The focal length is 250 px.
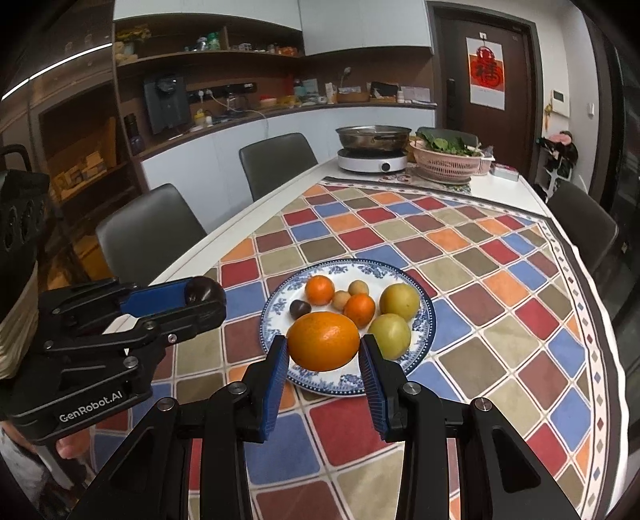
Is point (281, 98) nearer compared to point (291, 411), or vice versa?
point (291, 411)

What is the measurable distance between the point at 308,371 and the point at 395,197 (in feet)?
1.65

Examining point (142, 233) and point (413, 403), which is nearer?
point (413, 403)

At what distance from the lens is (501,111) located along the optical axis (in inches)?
53.30

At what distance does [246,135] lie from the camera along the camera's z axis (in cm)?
111.6

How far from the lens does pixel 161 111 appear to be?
0.90 metres

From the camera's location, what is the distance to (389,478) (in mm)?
157

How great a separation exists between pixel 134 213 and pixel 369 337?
2.947 feet

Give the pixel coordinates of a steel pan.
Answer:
[374,136]

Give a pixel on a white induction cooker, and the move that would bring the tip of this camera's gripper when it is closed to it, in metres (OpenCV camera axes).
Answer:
(372, 163), offset (0.150, -0.386, 0.574)

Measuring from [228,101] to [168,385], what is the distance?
1.71 meters

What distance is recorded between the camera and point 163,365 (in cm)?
27.1

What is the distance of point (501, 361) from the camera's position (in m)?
0.23

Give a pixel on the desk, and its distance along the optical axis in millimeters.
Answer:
(283,191), 704 millimeters

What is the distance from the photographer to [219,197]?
1.09m

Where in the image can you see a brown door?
(484, 68)

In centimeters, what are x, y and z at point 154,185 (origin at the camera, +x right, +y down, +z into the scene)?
(-67.8, -36.2, 76.7)

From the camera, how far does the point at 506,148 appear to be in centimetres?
153.9

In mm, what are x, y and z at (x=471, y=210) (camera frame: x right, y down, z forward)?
(366, -162, 518)

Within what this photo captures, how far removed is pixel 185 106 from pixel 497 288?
163.3 cm

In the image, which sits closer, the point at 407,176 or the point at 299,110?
the point at 407,176
